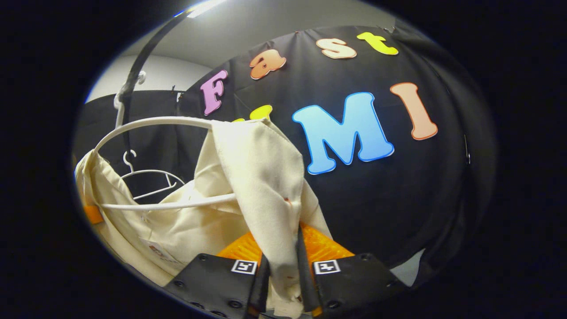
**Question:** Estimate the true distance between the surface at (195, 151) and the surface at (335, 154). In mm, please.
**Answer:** Close to 843 mm.

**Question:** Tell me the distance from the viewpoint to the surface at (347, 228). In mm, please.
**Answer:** I'd say 559 mm.

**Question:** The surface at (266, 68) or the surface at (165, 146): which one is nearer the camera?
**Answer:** Should be the surface at (266, 68).

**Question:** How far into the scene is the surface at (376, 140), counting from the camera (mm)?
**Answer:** It's 472 mm away.

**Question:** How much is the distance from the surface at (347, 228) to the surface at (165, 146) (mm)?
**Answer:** Just about 1275 mm.

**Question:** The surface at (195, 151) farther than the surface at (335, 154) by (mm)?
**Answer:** Approximately 264 mm.

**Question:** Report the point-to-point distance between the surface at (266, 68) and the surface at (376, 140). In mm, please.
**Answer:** Around 686 mm.

